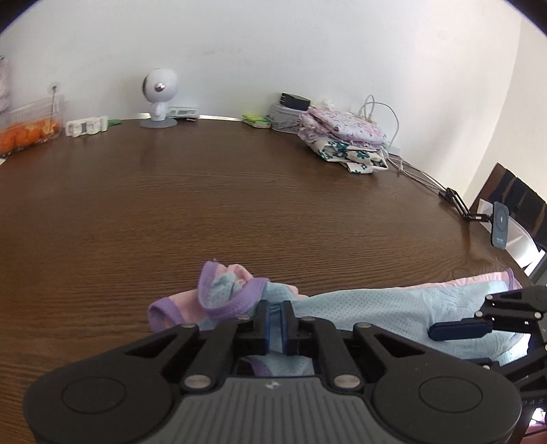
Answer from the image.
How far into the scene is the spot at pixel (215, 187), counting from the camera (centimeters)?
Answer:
30.1
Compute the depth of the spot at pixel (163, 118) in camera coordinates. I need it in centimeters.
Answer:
45.6
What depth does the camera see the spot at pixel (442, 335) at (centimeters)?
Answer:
17.0
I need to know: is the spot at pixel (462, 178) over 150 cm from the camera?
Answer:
no
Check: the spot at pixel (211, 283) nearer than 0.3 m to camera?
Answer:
yes
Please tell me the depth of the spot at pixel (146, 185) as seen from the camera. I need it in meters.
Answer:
0.275
